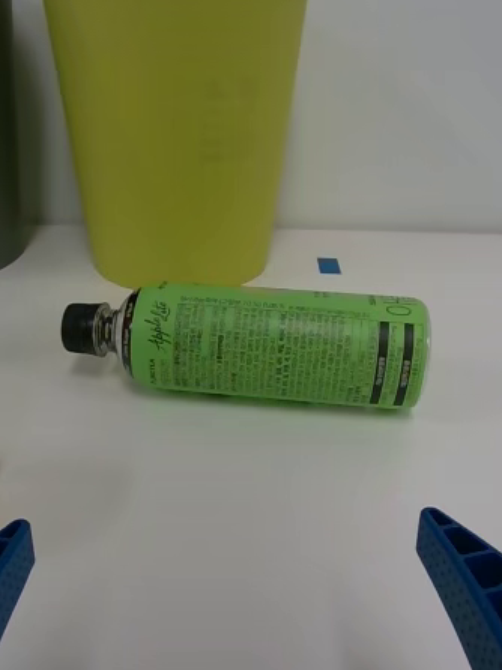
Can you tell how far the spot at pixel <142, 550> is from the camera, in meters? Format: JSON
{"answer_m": 0.247}

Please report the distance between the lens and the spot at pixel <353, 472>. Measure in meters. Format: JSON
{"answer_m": 0.298}

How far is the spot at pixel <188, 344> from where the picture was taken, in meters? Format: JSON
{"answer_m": 0.316}

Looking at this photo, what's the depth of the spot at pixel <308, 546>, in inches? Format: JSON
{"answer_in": 10.0}

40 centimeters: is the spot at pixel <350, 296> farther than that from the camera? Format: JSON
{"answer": false}

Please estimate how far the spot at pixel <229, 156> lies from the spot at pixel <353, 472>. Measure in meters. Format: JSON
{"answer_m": 0.247}

